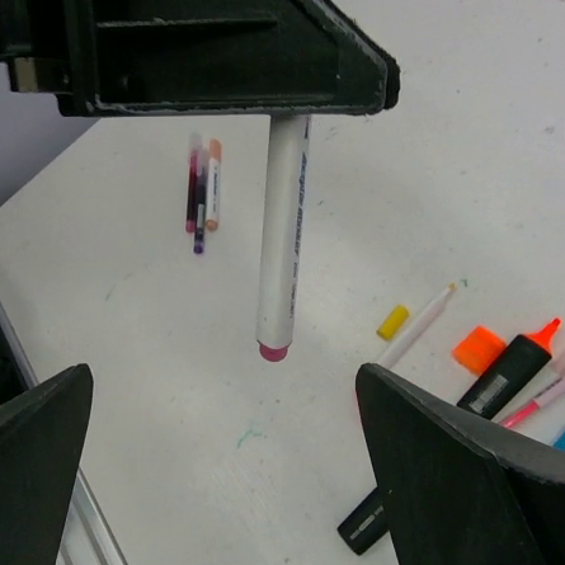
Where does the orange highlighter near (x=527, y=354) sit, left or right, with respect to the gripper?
Right
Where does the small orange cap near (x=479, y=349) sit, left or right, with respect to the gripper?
Right
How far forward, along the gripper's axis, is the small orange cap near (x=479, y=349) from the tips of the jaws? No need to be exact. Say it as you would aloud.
Thirteen centimetres
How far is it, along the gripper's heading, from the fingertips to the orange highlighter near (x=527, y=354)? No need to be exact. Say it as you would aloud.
Eleven centimetres
